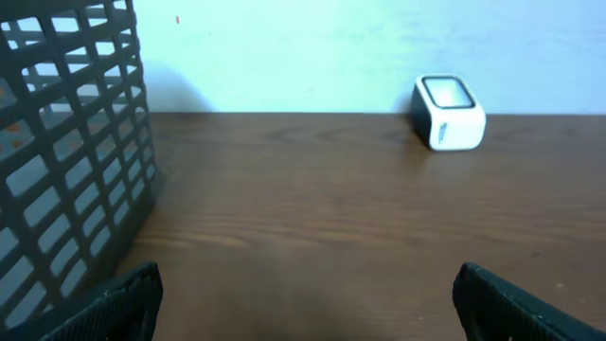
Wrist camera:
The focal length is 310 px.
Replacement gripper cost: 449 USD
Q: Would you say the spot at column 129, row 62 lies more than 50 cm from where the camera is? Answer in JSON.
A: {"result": false}
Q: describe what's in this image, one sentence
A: A dark lattice-sided basket and a small white box-like device with a grey panel on top sit on a brown wood-look table against a pale wall, with two dark gripper fingertips at the bottom edge.
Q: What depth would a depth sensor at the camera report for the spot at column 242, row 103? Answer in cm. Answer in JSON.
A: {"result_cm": 59.9}
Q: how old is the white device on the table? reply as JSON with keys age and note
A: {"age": null, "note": "can't tell the device's age from a photo"}
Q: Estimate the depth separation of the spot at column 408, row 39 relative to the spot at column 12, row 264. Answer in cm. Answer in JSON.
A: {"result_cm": 38.5}
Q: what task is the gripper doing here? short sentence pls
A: No clear task is visible, as the gripper is just open over the table and not holding anything in view.
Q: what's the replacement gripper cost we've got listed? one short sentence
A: The replacement gripper cost is listed as 449 USD.
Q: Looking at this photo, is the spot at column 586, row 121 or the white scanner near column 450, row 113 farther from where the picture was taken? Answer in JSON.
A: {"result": "spot at column 586, row 121"}
